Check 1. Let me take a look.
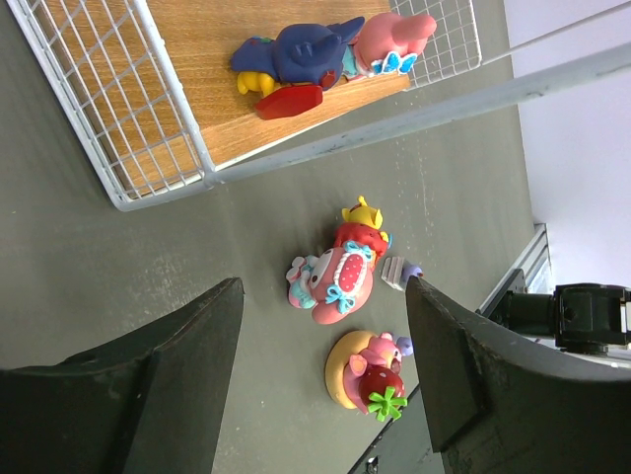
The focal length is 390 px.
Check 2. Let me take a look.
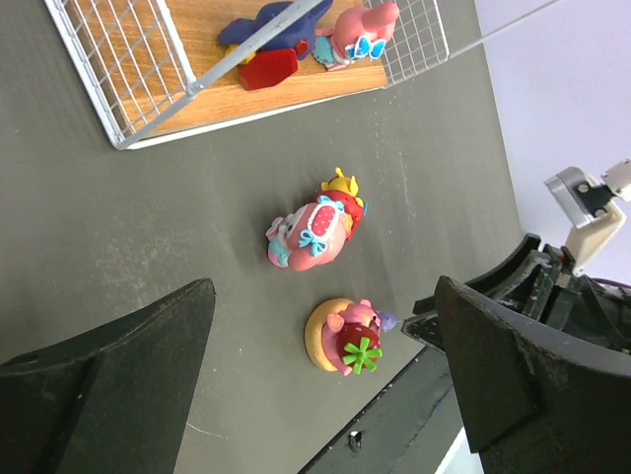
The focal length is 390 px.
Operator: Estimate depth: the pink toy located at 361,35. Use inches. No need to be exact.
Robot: 11 inches
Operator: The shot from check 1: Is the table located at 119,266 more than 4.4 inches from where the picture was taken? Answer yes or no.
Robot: yes
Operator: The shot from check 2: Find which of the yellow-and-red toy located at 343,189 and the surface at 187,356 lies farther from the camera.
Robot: the yellow-and-red toy located at 343,189
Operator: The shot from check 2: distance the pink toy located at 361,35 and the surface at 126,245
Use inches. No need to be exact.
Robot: 9 inches
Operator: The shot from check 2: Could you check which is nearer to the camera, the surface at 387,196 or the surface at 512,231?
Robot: the surface at 387,196
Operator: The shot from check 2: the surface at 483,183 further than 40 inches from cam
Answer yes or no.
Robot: no
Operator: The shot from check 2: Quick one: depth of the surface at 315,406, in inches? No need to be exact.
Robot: 12 inches
